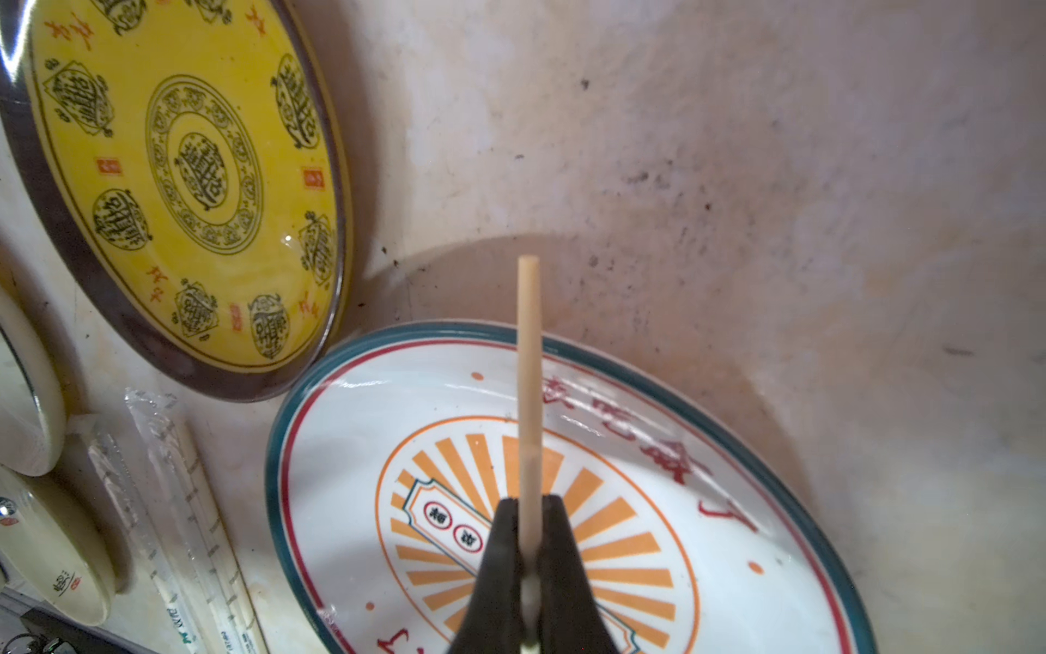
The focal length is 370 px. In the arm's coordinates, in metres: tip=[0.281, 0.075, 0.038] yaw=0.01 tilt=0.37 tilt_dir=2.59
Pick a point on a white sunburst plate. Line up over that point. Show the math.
White sunburst plate: at (713, 568)
Going straight down, the gripper lands at: (555, 464)
Gap right in the picture ≈ 0.051 m
Gap up in the picture ≈ -0.022 m
Picture right, in the arm's axes = (cos(yaw), sin(yaw)) = (cos(0.01), sin(0.01)) = (1.000, 0.010)
Picture up, in the arm's axes = (-sin(yaw), cos(yaw)) = (-0.010, 1.000)
Move = gap right × picture right + gap up × picture up = 0.051 × (1.000, 0.010) + (-0.022) × (-0.010, 1.000) = (0.051, -0.021) m
New position = tip + move = (0.281, 0.075) + (0.051, -0.021) = (0.332, 0.054) m
Distance to move = √(0.051² + (-0.021)²) = 0.055 m
Lined up before the move (within 0.02 m)? 0.055 ≥ 0.02, so no
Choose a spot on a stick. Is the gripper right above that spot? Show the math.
Stick: at (528, 484)
Going straight down, the gripper lands at: (555, 464)
Gap right in the picture ≈ 0.003 m
Gap up in the picture ≈ 0.020 m (measured parallel to the ground, though from here the point appears below the landing spot)
Picture right, in the arm's axes = (cos(yaw), sin(yaw)) = (cos(0.01), sin(0.01)) = (1.000, 0.010)
Picture up, in the arm's axes = (-sin(yaw), cos(yaw)) = (-0.010, 1.000)
Move = gap right × picture right + gap up × picture up = 0.003 × (1.000, 0.010) + 0.020 × (-0.010, 1.000) = (0.003, 0.020) m
New position = tip + move = (0.281, 0.075) + (0.003, 0.020) = (0.284, 0.095) m
Distance to move = √(0.003² + 0.020²) = 0.02022 m
Lined up (within 0.02 m)? 0.02022 ≥ 0.02, so no
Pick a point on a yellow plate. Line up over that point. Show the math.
Yellow plate: at (183, 132)
Going straight down, the gripper lands at: (555, 464)
Gap right in the picture ≈ -0.137 m
Gap up in the picture ≈ 0.099 m
Picture right, in the arm's axes = (cos(yaw), sin(yaw)) = (cos(0.01), sin(0.01)) = (1.000, 0.010)
Picture up, in the arm's axes = (-sin(yaw), cos(yaw)) = (-0.010, 1.000)
Move = gap right × picture right + gap up × picture up = -0.137 × (1.000, 0.010) + 0.099 × (-0.010, 1.000) = (-0.138, 0.098) m
New position = tip + move = (0.281, 0.075) + (-0.138, 0.098) = (0.143, 0.173) m
Distance to move = √((-0.138)² + 0.098²) = 0.169 m
Lined up before the move (within 0.02 m)? 0.169 ≥ 0.02, so no
